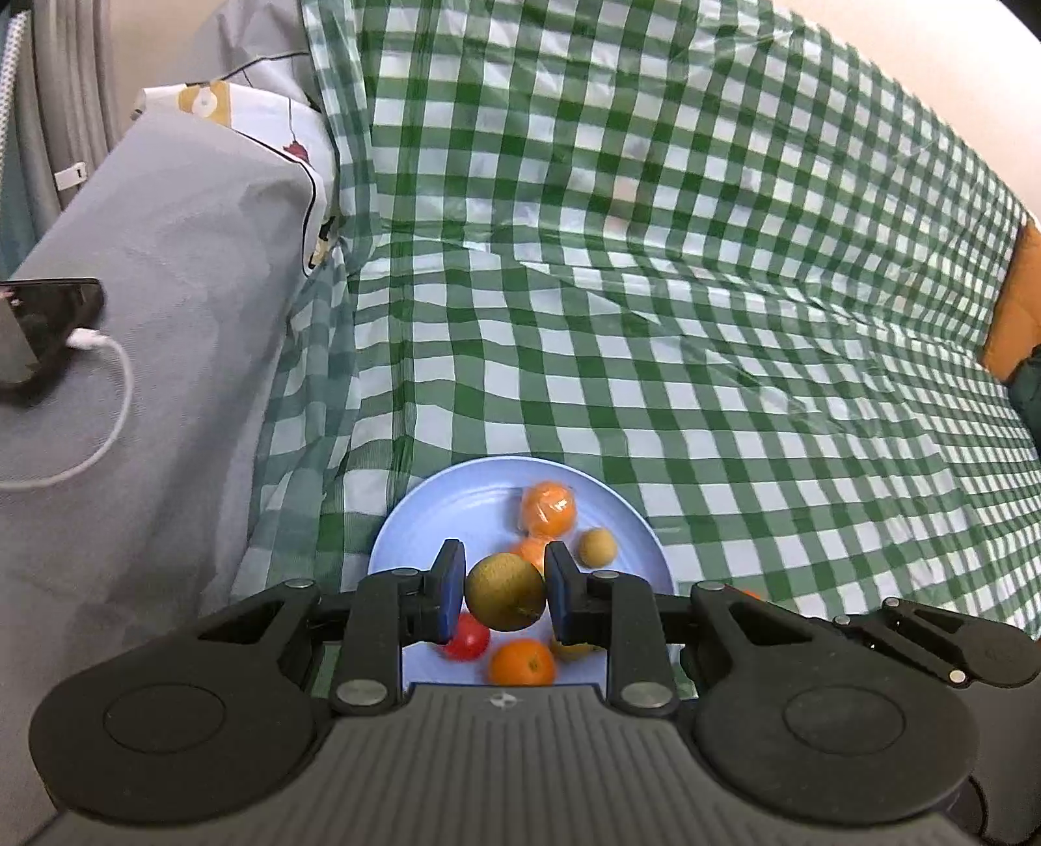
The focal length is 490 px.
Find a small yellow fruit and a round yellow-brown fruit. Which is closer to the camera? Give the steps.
Small yellow fruit: at (597, 547), depth: about 31.6 cm
Round yellow-brown fruit: at (505, 591), depth: about 12.5 cm
Compare the depths: 12.5 < 31.6
Answer: round yellow-brown fruit
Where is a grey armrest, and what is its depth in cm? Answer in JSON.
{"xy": [163, 326], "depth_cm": 21.2}
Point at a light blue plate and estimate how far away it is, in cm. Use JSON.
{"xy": [423, 521], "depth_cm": 30.8}
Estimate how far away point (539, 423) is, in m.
0.402
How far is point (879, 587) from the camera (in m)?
0.349
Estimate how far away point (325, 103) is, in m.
0.389
